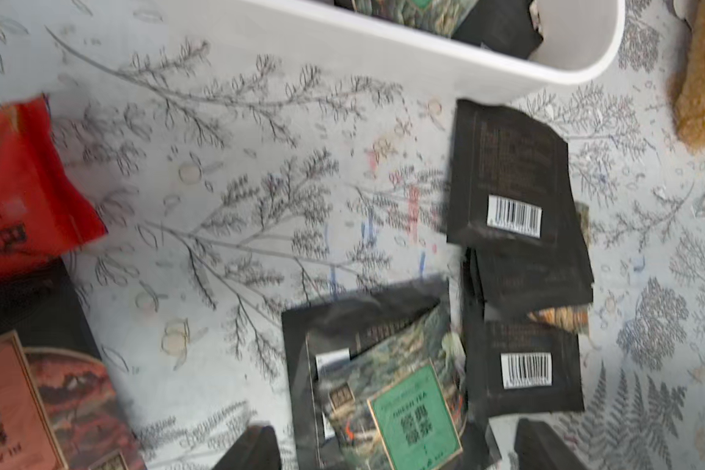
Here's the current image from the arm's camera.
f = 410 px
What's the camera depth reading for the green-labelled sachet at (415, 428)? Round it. 21 cm
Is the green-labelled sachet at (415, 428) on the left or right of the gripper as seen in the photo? Right
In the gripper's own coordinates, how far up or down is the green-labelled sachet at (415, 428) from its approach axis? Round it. Down 10 cm
